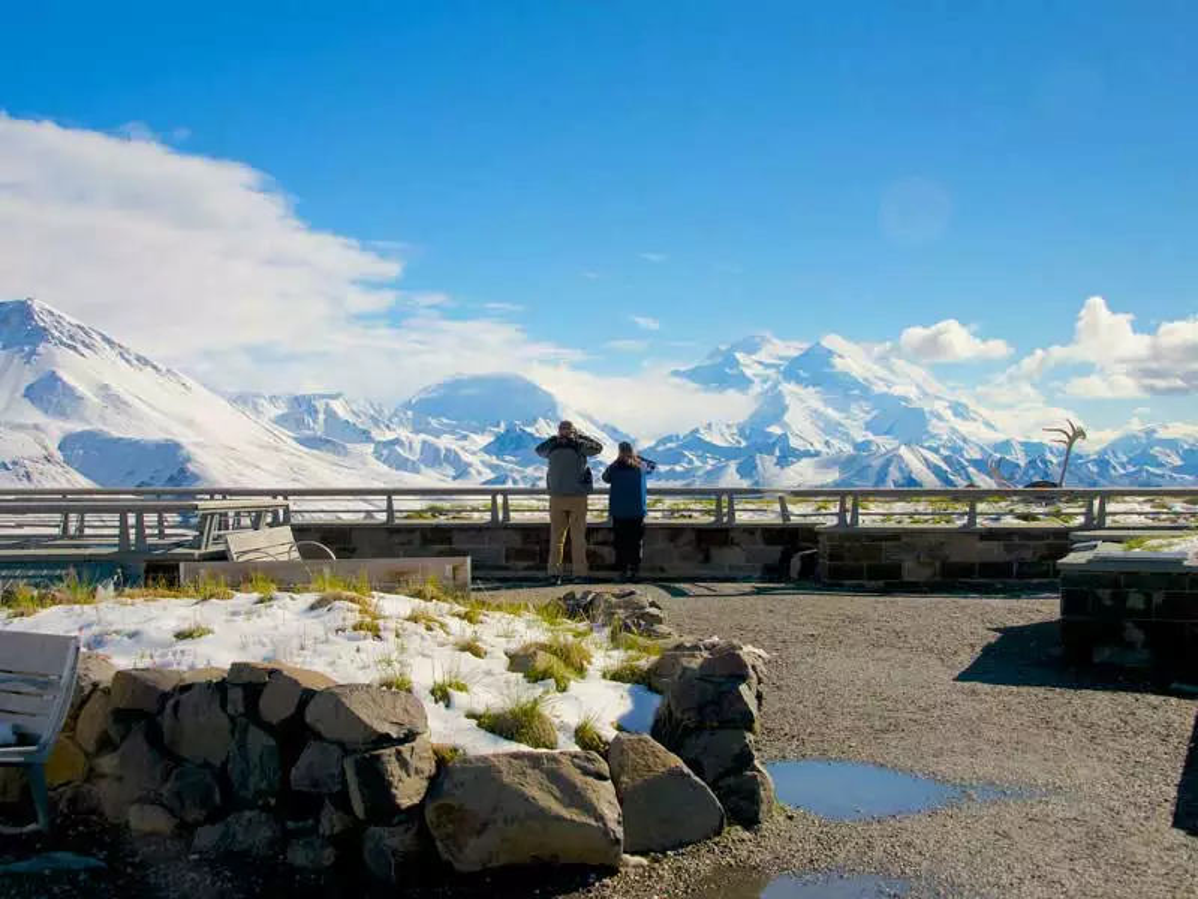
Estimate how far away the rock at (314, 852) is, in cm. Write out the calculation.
Edge pixels: (285, 852), (336, 852)
Actual size ≈ 24.5 cm
Size in pixels = 336 − 285 = 51 px
Focal length ≈ 1190 px
Distance = focal length × actual size / size in pixels = 1190 × 24.5 / 51 = 571.7 cm
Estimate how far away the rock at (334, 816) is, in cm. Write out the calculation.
Edge pixels: (330, 798), (330, 839)
Actual size ≈ 19.4 cm
Size in pixels = 839 − 798 = 41 px
Distance = focal length × actual size / size in pixels = 1190 × 19.4 / 41 = 563.1 cm
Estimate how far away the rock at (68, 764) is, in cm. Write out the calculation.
Edge pixels: (63, 733), (63, 787)
Actual size ≈ 28.1 cm
Size in pixels = 787 − 733 = 54 px
Distance = focal length × actual size / size in pixels = 1190 × 28.1 / 54 = 619.2 cm
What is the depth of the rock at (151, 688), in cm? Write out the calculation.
Edge pixels: (111, 680), (182, 683)
Actual size ≈ 36.9 cm
Size in pixels = √((182 − 111)² + (683 − 680)²) = 71 px
Distance = focal length × actual size / size in pixels = 1190 × 36.9 / 71 = 618.5 cm
